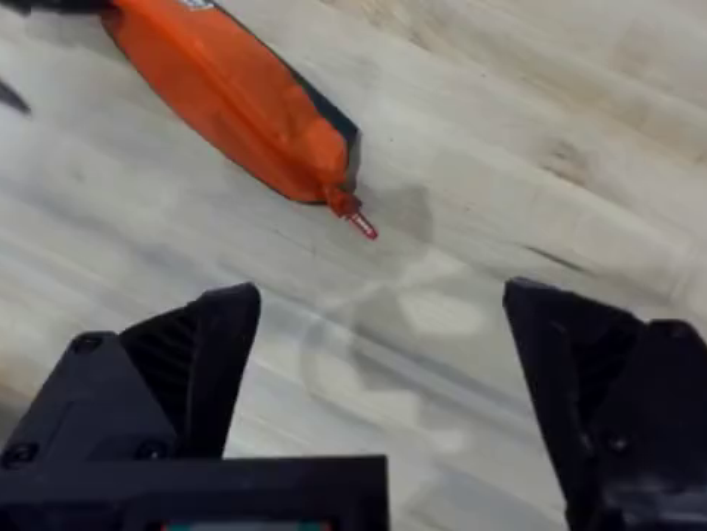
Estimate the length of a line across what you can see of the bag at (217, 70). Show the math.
Real size ≈ 8.2 cm
Edges: (184, 120), (247, 28)
Size in pixels = sqrt((247 - 184)^2 + (120 - 28)^2) = 112 px
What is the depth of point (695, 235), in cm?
41.2
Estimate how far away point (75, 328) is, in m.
0.442
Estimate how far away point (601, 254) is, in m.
0.417
